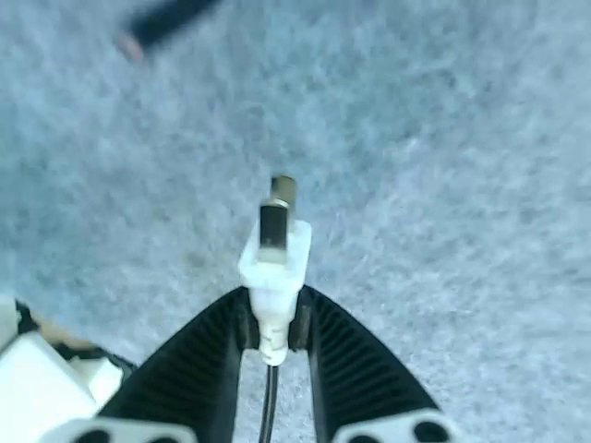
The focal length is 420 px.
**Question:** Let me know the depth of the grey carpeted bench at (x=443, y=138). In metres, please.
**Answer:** 0.113 m

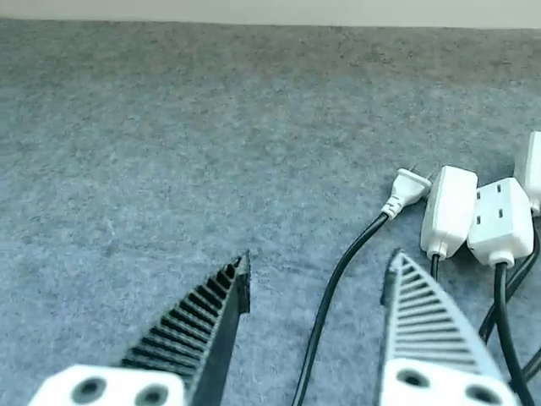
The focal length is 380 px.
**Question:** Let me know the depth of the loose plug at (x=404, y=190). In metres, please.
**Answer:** 0.245 m

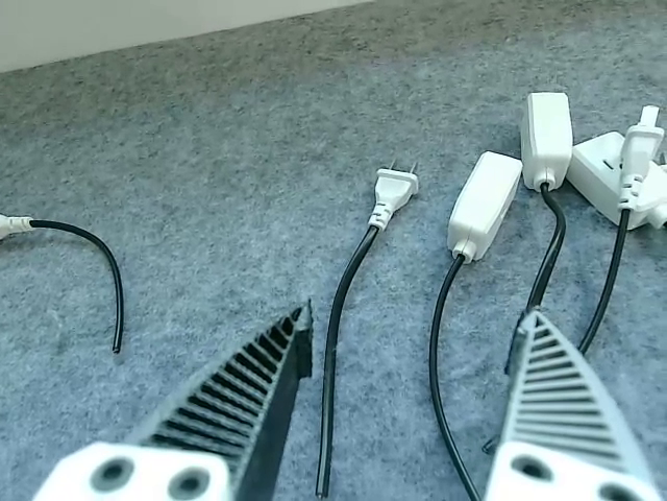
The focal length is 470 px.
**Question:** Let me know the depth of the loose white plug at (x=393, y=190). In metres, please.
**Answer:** 0.253 m

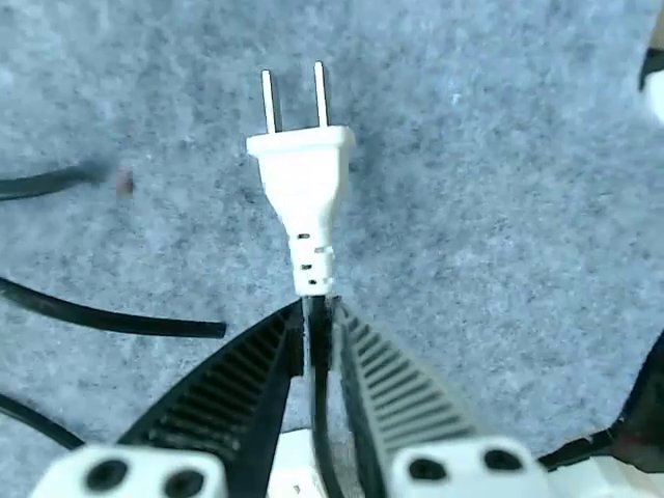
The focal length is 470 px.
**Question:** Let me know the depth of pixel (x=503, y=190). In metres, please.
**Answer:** 0.125 m

